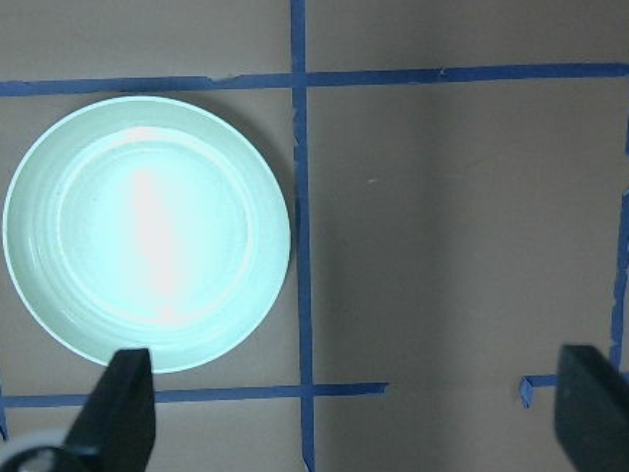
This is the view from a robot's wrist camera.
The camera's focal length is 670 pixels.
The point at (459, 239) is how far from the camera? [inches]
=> 19.6 inches
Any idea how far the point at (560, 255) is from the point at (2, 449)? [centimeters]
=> 45.3 centimeters
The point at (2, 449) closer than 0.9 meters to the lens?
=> yes
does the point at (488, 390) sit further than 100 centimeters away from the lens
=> no
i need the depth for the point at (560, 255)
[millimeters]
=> 503 millimeters
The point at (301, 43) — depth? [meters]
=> 0.457 meters
